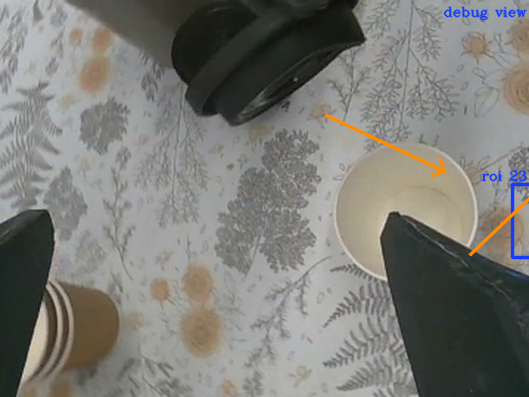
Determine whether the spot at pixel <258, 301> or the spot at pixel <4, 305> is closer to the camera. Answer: Going with the spot at pixel <4, 305>.
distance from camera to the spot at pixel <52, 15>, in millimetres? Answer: Depth: 631 mm.
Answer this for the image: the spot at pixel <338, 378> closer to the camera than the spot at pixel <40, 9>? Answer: Yes
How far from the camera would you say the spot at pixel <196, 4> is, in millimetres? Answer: It's about 480 mm away.
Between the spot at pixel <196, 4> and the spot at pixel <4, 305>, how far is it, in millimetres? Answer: Straight line: 409 mm.
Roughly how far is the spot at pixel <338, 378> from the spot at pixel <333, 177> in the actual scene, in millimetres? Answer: They're about 156 mm apart.
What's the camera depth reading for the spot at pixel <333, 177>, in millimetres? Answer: I'd say 482 mm.
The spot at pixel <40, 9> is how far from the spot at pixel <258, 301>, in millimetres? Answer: I'd say 423 mm.
